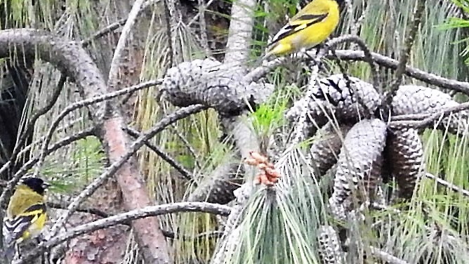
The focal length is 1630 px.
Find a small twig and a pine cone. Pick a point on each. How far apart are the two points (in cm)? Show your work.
Small twig: pixel (93, 101), depth: about 178.0 cm
Pine cone: pixel (212, 88), depth: about 161.2 cm
Gap across the image: about 14.3 cm
Depth gap = 178.0 - 161.2 = 16.8 cm
Straight-line distance = sqrt(gap across the image^2 + depth gap^2) = sqrt(14.3^2 + 16.8^2) = 22.1 cm
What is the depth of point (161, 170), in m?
2.179
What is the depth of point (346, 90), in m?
1.516
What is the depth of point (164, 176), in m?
2.201
